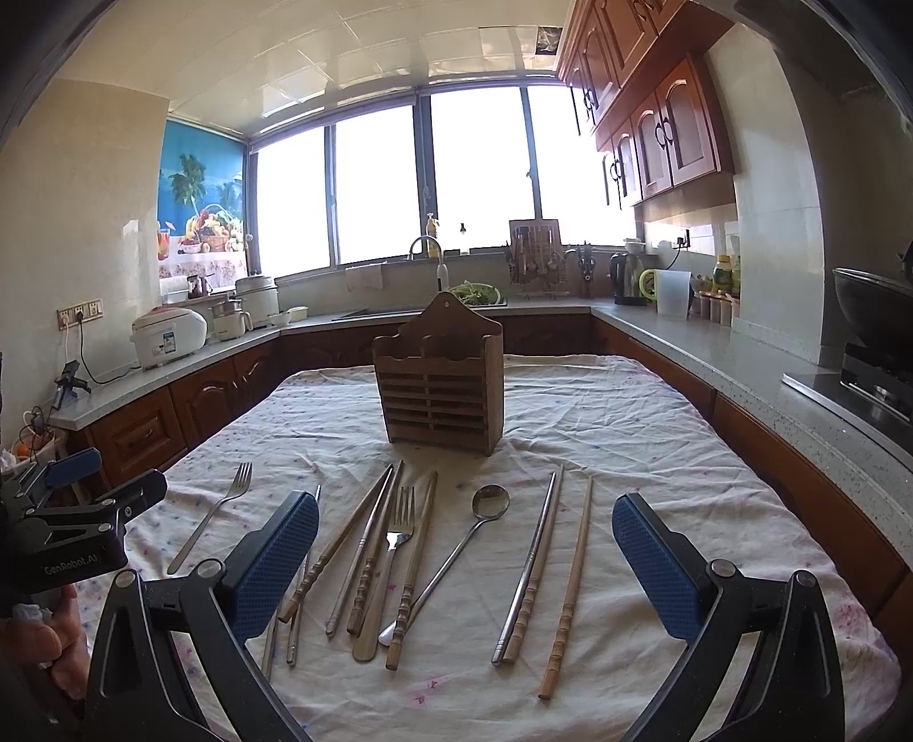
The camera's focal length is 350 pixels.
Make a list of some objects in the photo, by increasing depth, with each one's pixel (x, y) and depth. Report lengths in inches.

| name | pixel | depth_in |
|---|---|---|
| wooden chopstick | [550, 679] | 5.7 |
| wooden chopstick | [394, 654] | 6.5 |
| wooden chopstick | [514, 643] | 6.8 |
| wooden chopstick | [354, 626] | 7.4 |
| wooden chopstick | [289, 608] | 7.7 |
| metal fork | [400, 527] | 11.6 |
| metal spoon | [490, 502] | 12.6 |
| metal fork | [241, 484] | 14.1 |
| brown wooden utensil holder | [440, 378] | 15.8 |
| clear plastic pitcher | [670, 292] | 38.0 |
| black electric kettle | [626, 269] | 51.9 |
| white rice cooker | [258, 294] | 66.1 |

